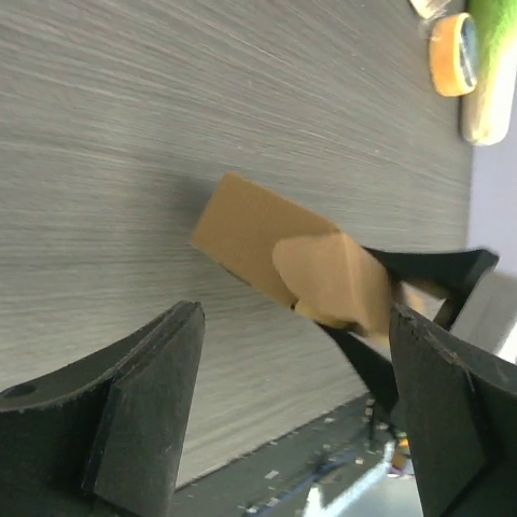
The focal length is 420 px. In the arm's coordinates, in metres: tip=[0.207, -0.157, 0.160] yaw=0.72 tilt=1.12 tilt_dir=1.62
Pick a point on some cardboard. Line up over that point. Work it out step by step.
Cardboard: at (276, 245)
Going straight down, the gripper lands at: (88, 277)
Gap right in the image ≈ 0.060 m
Gap up in the image ≈ 0.019 m
Image right, in the arm's axes = (cos(yaw), sin(yaw)) = (cos(0.72), sin(0.72)) = (0.752, 0.659)
Image up, in the arm's axes = (-sin(yaw), cos(yaw)) = (-0.659, 0.752)
Move = gap right · image right + gap up · image up = 0.060 · (0.752, 0.659) + 0.019 · (-0.659, 0.752) = (0.033, 0.054) m
Goal = tip + move = (0.207, -0.157) + (0.033, 0.054) = (0.240, -0.103) m
Length of the move = √(0.033² + 0.054²) = 0.063 m
Lined up to begin with (within 0.02 m)? 0.063 ≥ 0.02, so no
